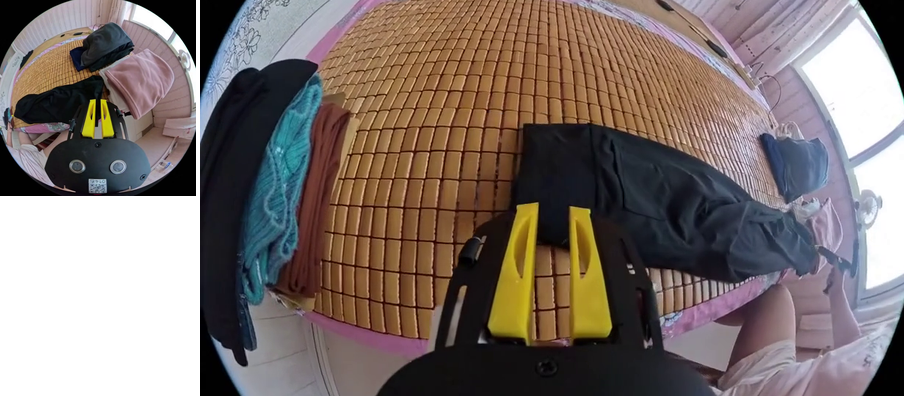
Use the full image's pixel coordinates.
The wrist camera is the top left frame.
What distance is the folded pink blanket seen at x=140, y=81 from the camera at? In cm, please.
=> roughly 19.8cm
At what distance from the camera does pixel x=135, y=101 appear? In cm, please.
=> roughly 20.9cm
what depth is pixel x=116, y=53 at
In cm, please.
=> roughly 32.4cm
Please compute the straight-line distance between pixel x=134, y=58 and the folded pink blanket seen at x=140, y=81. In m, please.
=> roughly 0.139m
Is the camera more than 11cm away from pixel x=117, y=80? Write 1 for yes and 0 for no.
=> 1
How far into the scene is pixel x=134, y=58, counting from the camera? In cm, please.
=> roughly 21.3cm
